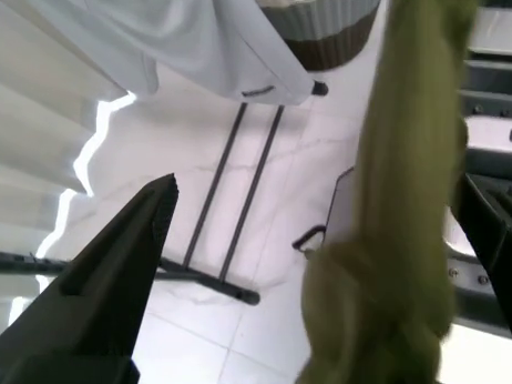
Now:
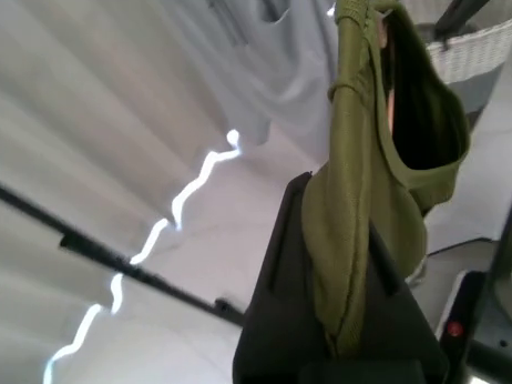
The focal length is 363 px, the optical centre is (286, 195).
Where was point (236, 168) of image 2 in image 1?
[135, 115]
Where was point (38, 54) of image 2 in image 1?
out of view
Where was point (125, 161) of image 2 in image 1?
out of view
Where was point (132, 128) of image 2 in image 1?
out of view
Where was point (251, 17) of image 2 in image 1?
out of view
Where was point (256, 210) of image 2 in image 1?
[169, 157]
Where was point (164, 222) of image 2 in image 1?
[70, 192]
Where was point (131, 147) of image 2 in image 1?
out of view
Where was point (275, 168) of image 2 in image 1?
[178, 108]
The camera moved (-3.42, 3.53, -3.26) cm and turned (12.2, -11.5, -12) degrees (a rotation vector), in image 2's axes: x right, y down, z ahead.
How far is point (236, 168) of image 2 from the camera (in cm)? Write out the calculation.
Match in image 1: (135, 115)
Lens distortion: small
With the camera's turn undone = (135, 115) rotated by (-12.2, 11.5, 12) degrees = (228, 176)
Disparity in x = 228 - 236 = -8 px, too small to triangulate
Estimated depth ≈ 160.5 cm
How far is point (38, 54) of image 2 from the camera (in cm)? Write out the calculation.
Match in image 1: out of view, so can't triangulate
Estimated depth ≈ 102.6 cm
